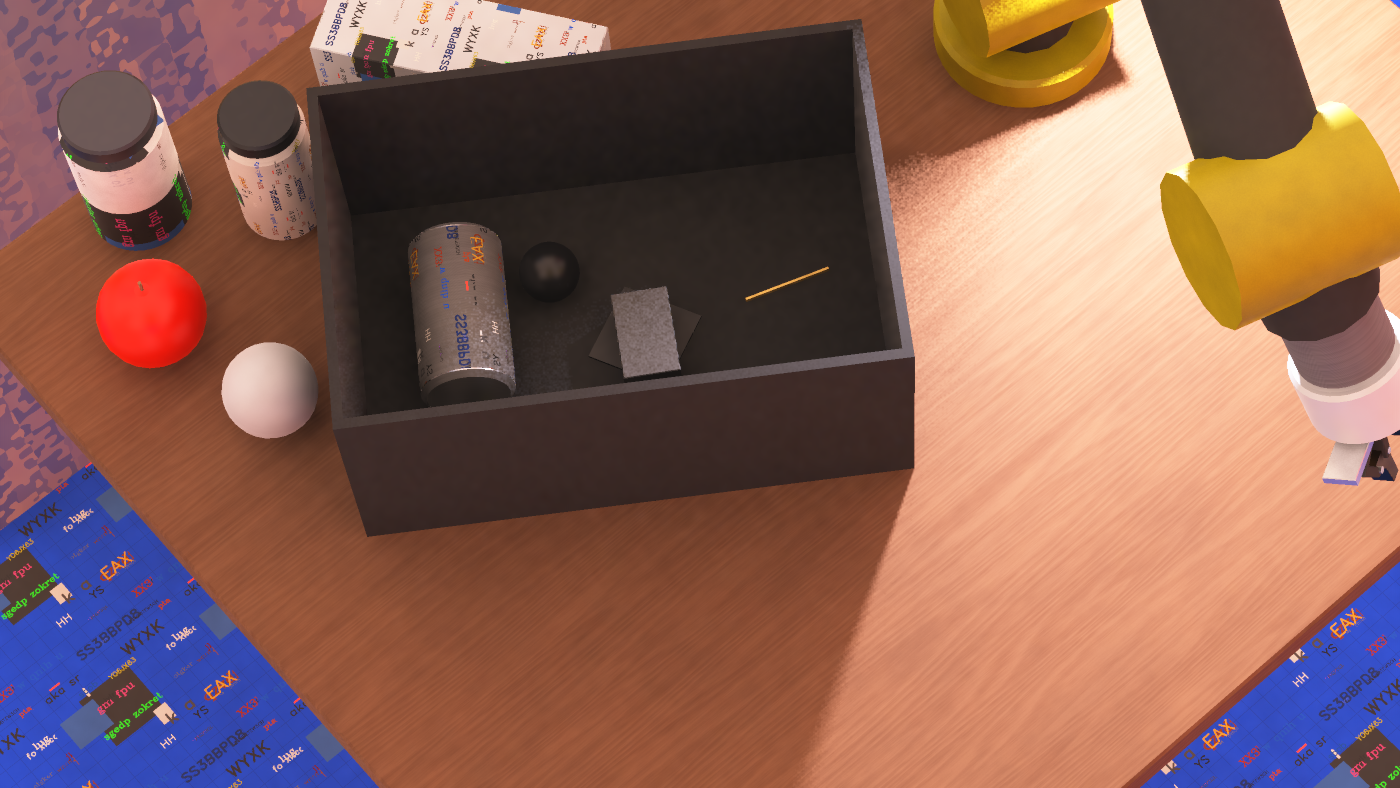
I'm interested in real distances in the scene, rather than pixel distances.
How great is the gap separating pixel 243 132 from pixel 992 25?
0.524m

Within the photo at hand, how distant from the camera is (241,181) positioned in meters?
2.570

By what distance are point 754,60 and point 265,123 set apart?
33.9cm

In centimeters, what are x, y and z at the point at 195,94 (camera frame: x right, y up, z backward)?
(-44.2, 26.2, -322.5)

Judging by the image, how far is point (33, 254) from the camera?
8.685 feet

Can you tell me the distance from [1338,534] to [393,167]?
27.71 inches

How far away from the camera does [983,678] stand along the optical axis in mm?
2465

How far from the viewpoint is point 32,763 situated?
3422mm

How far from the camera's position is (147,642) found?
11.385 feet

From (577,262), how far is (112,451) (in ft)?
1.152

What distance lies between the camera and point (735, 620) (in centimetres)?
249.3

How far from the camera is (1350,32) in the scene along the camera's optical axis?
8.773ft

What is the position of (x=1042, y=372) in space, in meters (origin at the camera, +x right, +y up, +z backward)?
(0.239, 0.015, -2.565)

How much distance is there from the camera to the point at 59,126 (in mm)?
2532

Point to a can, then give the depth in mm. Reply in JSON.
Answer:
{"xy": [461, 315], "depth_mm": 2529}
